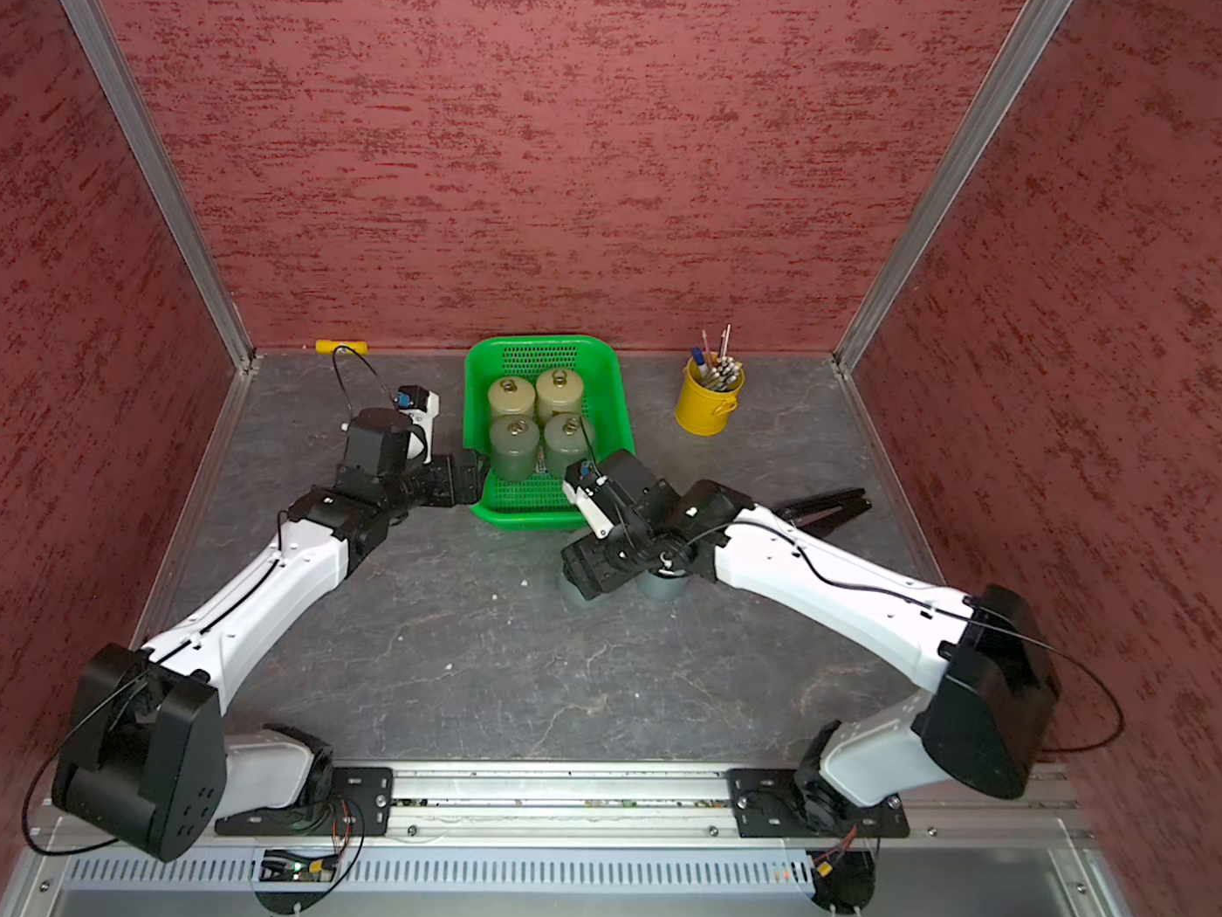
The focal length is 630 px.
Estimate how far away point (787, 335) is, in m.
1.239
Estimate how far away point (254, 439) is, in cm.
111.4
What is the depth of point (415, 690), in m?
0.843
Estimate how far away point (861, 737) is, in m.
0.596
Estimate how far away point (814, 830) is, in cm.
72.8
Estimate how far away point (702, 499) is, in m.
0.583
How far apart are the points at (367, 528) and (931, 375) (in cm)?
93.7
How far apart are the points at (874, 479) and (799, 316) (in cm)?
33.3
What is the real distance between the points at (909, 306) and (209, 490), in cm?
123.6
